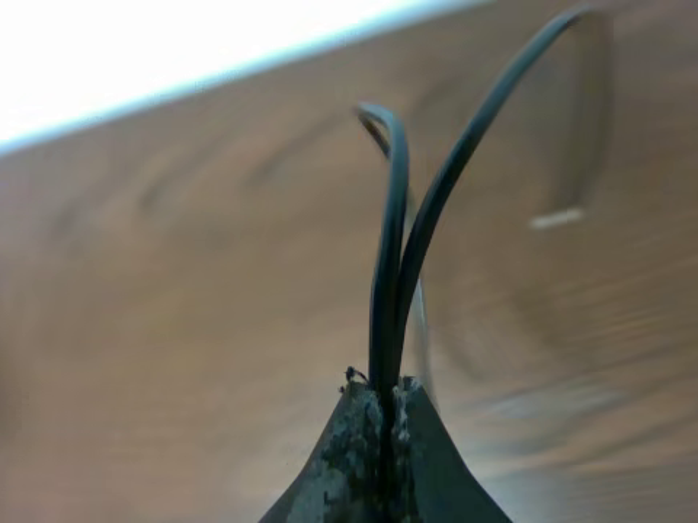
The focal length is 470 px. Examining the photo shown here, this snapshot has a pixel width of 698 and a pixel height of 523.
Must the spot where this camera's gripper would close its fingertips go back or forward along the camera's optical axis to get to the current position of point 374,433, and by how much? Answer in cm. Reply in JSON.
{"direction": "back", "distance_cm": 2.2}

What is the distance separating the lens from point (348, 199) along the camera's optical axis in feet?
1.185

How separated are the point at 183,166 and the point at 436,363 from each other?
266mm

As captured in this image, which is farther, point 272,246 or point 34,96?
point 34,96

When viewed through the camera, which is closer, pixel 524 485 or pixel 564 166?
pixel 524 485

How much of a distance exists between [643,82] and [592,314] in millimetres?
166

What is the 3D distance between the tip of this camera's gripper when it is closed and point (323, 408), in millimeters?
258

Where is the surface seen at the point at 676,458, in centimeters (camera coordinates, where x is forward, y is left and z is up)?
(27.4, -20.0, -12.0)

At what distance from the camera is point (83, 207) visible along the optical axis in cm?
43.3

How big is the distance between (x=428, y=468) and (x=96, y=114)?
1.584 ft

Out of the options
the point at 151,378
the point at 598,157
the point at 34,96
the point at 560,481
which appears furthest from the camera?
the point at 34,96

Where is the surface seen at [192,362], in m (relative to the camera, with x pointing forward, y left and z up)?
(0.378, 0.122, -0.079)

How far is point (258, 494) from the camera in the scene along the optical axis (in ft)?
1.135

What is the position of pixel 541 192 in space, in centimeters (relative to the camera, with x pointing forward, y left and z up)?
(32.1, -13.5, 4.8)

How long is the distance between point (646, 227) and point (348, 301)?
0.209 meters

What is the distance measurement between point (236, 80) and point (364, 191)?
0.511 feet

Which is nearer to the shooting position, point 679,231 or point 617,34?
point 679,231

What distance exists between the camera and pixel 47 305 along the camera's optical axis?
42.7 cm

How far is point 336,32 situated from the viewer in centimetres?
38.6

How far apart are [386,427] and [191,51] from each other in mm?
400

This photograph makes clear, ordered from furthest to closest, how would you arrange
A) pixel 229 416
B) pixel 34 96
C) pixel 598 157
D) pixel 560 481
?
pixel 34 96 > pixel 229 416 > pixel 598 157 > pixel 560 481

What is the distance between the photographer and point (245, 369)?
36.4 cm

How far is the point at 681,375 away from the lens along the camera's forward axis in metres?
0.279

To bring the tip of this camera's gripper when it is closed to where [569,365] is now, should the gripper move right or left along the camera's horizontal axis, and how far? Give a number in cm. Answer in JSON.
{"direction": "right", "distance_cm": 13.8}

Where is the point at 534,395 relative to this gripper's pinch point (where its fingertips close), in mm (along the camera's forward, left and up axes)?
(207, -116, -54)

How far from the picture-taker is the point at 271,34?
38.3 centimetres

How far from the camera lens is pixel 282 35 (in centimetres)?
38.6
